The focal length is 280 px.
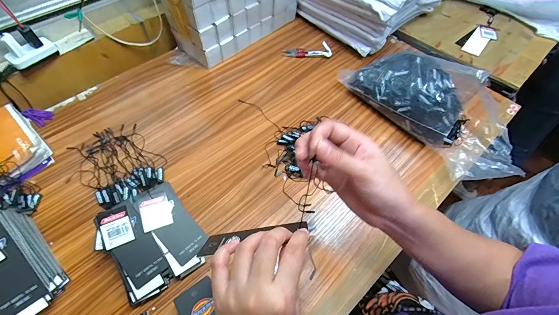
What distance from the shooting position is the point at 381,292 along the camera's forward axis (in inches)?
18.39

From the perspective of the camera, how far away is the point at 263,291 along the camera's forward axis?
0.675 ft

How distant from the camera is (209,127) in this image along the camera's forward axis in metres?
0.52

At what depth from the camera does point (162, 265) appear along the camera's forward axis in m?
0.36

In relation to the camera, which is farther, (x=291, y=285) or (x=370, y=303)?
(x=370, y=303)

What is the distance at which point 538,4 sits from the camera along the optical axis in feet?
2.23

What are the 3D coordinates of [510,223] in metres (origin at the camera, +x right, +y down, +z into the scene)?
(0.568, 0.162, 0.680)

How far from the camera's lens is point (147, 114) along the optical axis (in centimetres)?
53.0

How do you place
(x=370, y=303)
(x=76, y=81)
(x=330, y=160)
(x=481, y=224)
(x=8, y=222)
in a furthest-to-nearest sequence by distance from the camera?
(x=481, y=224)
(x=76, y=81)
(x=370, y=303)
(x=8, y=222)
(x=330, y=160)

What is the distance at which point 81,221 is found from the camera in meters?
0.42

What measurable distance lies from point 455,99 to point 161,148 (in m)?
0.54

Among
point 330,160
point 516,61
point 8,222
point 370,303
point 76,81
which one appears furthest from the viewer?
point 516,61

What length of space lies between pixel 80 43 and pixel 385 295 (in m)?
0.72

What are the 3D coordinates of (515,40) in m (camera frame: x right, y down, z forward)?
(0.554, -0.275, 0.650)

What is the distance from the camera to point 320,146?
25.1 centimetres

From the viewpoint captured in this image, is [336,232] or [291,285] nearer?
[291,285]

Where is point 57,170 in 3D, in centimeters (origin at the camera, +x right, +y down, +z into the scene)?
(-36.6, 2.2, 45.6)

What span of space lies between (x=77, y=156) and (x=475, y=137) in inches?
27.65

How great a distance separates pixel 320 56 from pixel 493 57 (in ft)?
1.26

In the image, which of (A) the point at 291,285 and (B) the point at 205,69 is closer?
(A) the point at 291,285

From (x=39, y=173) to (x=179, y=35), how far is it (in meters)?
0.37

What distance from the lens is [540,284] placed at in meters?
0.26

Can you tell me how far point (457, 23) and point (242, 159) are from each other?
662mm
